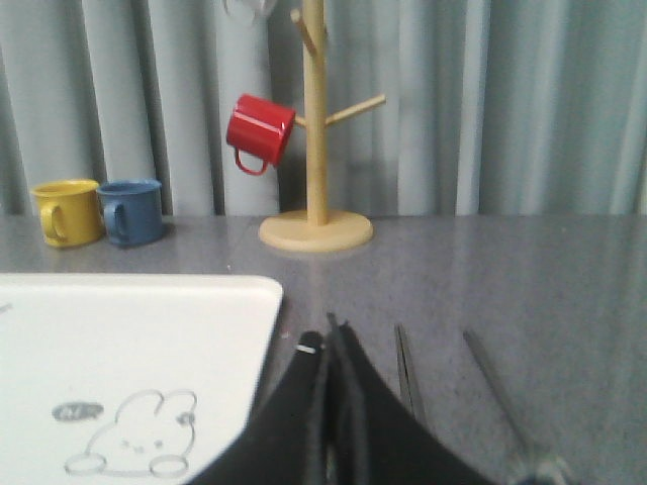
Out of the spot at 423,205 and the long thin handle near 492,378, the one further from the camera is the spot at 423,205.
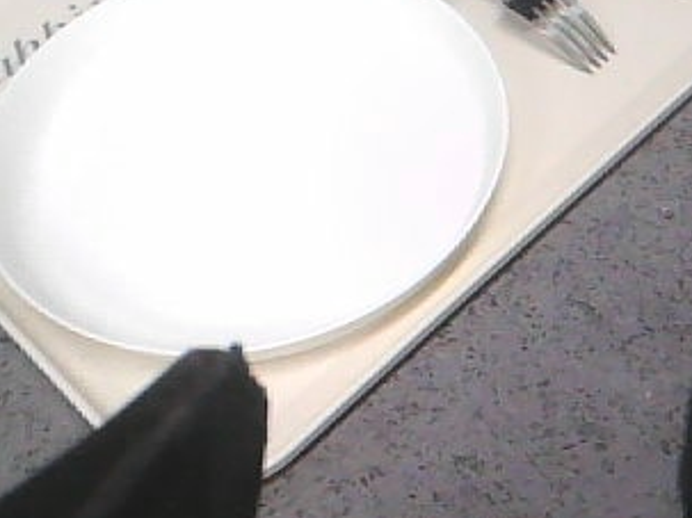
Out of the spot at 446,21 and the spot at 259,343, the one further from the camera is the spot at 446,21.
